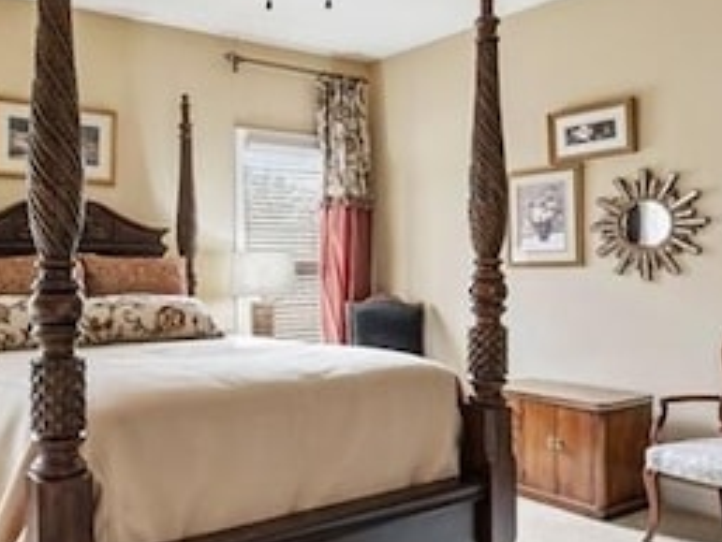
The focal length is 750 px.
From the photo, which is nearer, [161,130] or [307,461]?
[307,461]

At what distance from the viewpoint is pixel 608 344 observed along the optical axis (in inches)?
179

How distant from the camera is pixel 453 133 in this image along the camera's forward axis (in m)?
5.30

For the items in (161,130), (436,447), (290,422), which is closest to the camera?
(290,422)

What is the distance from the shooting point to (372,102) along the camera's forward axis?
580 centimetres

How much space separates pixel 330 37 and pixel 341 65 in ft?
1.50

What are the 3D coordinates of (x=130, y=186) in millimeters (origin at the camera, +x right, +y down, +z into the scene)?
(-1463, -528, 4489)

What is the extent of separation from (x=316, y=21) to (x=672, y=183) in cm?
226

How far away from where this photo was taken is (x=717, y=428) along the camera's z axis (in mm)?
4081

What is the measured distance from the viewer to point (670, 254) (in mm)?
4265

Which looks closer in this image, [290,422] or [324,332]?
[290,422]

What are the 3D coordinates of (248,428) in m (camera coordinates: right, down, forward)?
(-0.36, 0.47, 2.23)

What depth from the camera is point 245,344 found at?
3535 mm

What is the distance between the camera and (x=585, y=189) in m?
4.61

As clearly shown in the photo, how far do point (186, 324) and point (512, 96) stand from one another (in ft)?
8.34

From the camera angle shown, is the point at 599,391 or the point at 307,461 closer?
the point at 307,461

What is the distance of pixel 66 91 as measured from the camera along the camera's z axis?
70.8 inches

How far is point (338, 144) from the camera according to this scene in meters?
5.46

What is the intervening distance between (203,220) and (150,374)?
103 inches

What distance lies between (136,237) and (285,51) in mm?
1836

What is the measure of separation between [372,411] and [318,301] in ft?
9.81

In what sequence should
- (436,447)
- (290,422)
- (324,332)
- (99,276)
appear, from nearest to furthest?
(290,422) → (436,447) → (99,276) → (324,332)

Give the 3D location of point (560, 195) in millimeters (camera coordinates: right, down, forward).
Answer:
(1085, -442, 4707)
